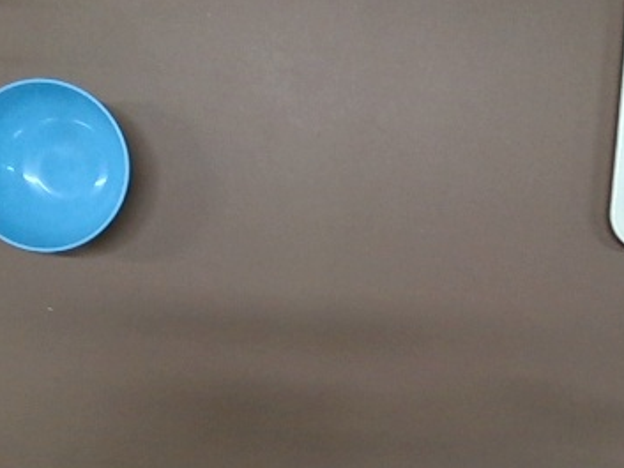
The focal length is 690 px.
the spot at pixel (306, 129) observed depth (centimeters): 58
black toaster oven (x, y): No black toaster oven visible.
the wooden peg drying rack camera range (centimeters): Not in the image.
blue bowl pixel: (43, 165)
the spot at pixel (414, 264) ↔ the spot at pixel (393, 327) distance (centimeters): 6
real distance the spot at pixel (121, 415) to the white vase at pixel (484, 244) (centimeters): No white vase in view.
